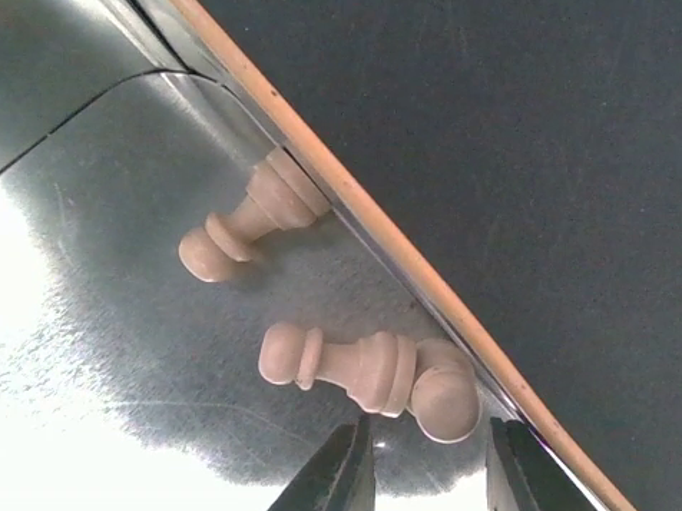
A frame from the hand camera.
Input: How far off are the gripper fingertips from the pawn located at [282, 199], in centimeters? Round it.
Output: 5cm.
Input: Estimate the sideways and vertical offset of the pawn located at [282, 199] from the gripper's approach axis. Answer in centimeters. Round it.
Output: Left: 3cm, up: 4cm.
